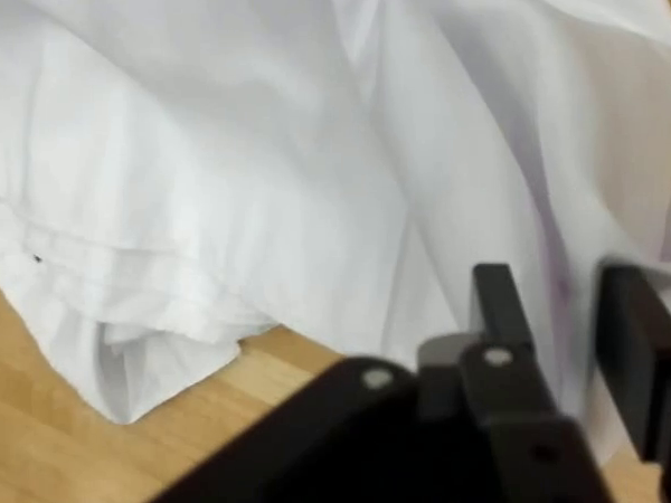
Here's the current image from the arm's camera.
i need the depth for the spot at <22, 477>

The spot at <22, 477> sits about 507 mm away.

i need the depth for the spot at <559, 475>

The spot at <559, 475> sits about 91 mm away.

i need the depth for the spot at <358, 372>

The spot at <358, 372> sits about 119 mm away.

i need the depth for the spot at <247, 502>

The spot at <247, 502> sits about 94 mm away.

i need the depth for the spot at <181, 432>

The spot at <181, 432> sits about 435 mm away.

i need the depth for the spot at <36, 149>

The spot at <36, 149> sits about 377 mm away.

